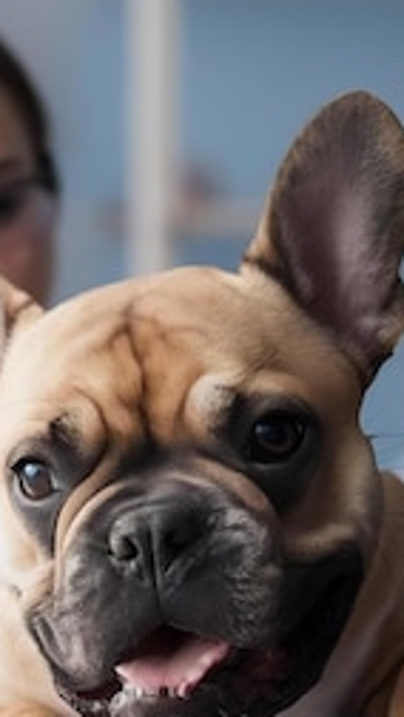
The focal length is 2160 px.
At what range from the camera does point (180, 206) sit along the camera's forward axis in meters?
4.29

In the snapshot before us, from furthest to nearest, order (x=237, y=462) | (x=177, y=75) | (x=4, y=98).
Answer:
(x=177, y=75)
(x=4, y=98)
(x=237, y=462)

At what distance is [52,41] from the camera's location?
4.88 metres

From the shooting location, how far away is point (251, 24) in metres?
4.83

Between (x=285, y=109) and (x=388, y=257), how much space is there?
13.2ft

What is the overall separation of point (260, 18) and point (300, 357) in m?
3.98

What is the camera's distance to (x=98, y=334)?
36.4 inches

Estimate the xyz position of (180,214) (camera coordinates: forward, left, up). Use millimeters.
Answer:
(4249, 41, 278)

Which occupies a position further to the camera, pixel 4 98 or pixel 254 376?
pixel 4 98

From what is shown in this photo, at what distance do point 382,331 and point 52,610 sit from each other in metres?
0.20

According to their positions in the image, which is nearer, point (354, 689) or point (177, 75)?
point (354, 689)

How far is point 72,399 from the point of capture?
90 cm

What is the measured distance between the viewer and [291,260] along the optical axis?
0.95 m

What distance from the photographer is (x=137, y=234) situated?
4231mm

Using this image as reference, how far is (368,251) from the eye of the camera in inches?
36.3

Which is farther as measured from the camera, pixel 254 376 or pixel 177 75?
pixel 177 75

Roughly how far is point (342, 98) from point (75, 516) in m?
0.20

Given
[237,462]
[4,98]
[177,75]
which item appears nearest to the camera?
[237,462]

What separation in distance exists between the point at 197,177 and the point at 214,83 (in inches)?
8.4

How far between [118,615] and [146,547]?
3 centimetres

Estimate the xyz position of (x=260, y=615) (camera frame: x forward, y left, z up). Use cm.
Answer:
(81, -2, -10)

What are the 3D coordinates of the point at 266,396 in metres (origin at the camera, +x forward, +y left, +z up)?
(0.89, -0.03, -0.02)

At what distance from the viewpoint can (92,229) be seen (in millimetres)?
4642
